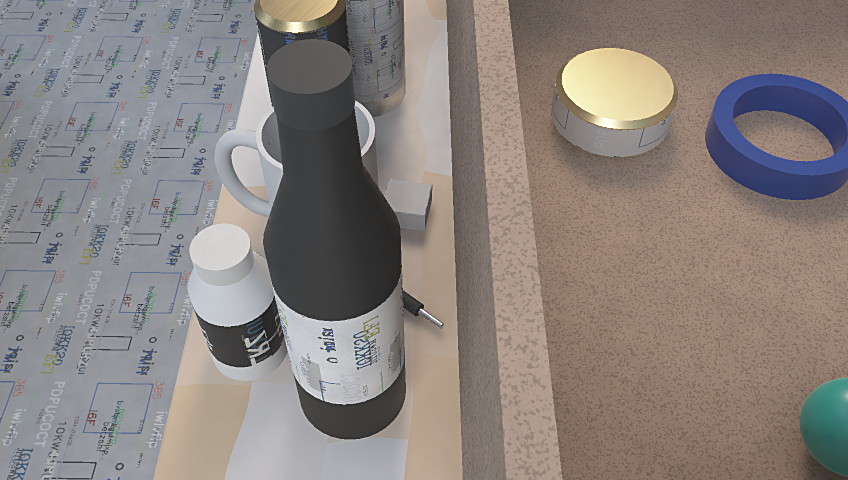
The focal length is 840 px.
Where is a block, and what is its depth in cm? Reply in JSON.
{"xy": [410, 202], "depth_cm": 54.2}
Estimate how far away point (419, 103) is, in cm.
62.6
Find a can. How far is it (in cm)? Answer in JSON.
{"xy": [613, 102], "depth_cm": 57.0}
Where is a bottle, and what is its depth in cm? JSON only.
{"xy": [333, 250], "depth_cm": 33.8}
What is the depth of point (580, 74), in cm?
58.9
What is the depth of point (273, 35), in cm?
47.6
